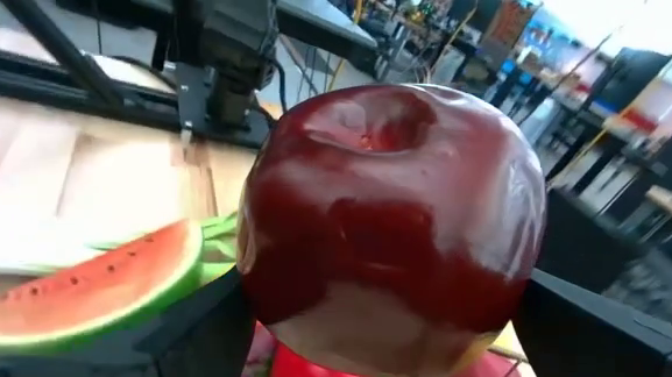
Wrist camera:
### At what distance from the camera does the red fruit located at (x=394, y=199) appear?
2.8 inches

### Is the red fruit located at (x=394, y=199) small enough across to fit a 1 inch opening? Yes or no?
no

